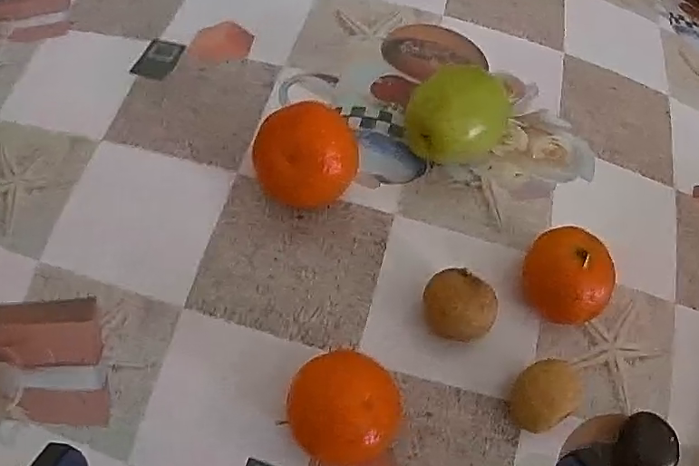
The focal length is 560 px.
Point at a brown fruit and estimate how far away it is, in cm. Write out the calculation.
Pixel: (460, 303)
Edge pixels: (423, 305), (497, 305)
Span in pixels = 497 - 423 = 74 px
Actual span ≈ 2.6 cm
Depth = focal length · actual span / span in pixels = 560 · 2.6 / 74 = 19.7 cm
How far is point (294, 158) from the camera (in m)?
0.196
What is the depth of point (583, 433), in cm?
19.2
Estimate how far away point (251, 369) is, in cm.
19.8
